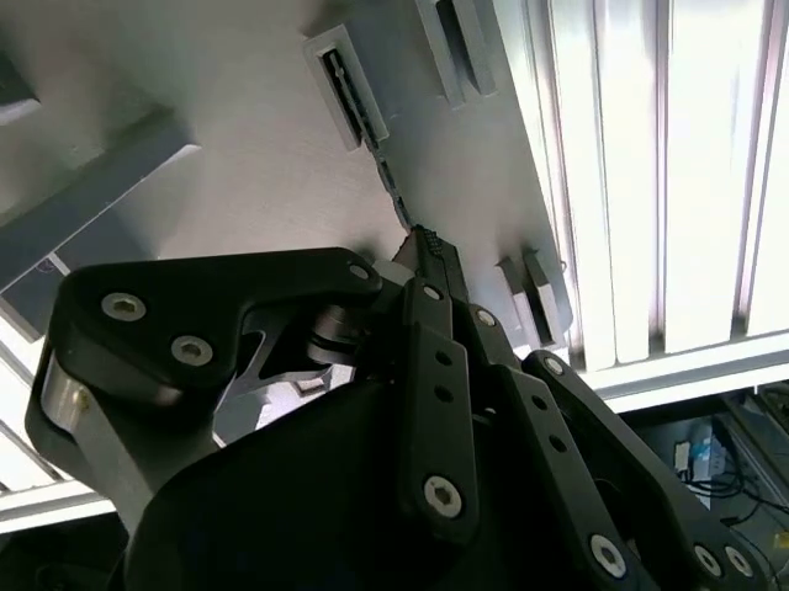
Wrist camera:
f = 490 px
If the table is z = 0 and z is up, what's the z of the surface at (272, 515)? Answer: ~152 millimeters.
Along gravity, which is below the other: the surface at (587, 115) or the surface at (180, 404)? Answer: The surface at (587, 115).
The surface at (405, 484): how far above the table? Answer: ~147 millimeters.
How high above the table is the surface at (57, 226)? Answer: ~86 millimeters.
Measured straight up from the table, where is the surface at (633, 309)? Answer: ~0 millimeters.
